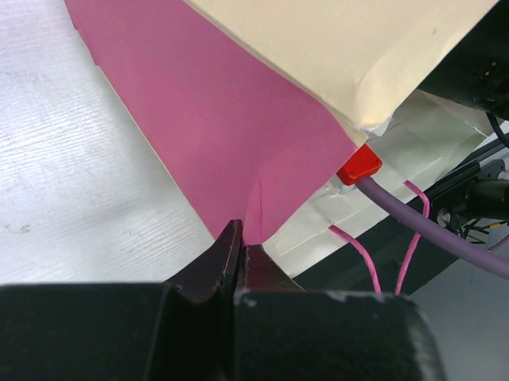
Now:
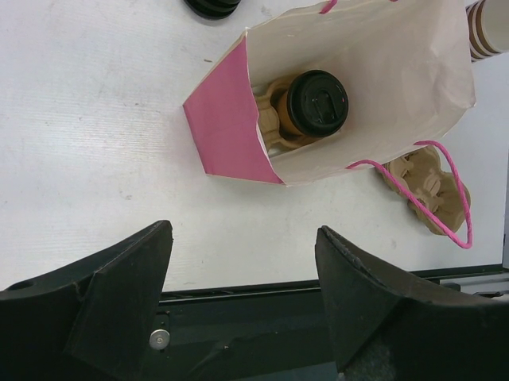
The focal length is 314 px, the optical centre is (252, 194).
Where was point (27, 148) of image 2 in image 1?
out of view
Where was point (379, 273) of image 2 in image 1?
on the gripper
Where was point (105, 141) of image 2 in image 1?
out of view
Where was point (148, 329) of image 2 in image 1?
on the gripper
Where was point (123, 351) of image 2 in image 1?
on the gripper
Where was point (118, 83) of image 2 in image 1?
out of view
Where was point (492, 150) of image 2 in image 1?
out of view
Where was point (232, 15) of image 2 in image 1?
out of view
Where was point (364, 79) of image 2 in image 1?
out of view
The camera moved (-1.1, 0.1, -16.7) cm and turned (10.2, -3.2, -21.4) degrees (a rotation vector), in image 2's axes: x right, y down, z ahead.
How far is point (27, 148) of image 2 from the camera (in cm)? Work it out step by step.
Same point in image 1: out of view, so can't triangulate
Depth by eye: about 39.0 cm
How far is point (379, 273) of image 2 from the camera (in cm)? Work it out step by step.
Same point in image 1: it moves with the camera, so can't triangulate
Depth by eye: about 8.7 cm
